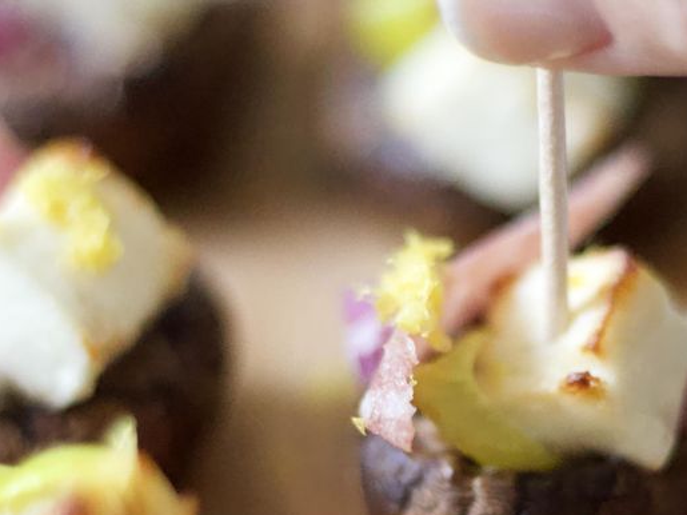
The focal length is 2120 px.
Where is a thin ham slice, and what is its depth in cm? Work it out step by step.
Location: (487, 279)
Endpoints: (362, 415), (636, 146)
Apparent span = √((636 - 362)² + (415 - 146)²) = 384 px
Real span ≈ 4.1 cm
Depth = focal length × real span / apparent span = 2120 × 4.1 / 384 = 22.6 cm
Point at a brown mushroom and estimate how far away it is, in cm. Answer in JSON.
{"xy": [460, 216], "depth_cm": 26.4}
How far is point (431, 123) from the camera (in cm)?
26.4
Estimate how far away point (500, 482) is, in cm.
21.1
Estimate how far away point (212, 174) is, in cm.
28.6
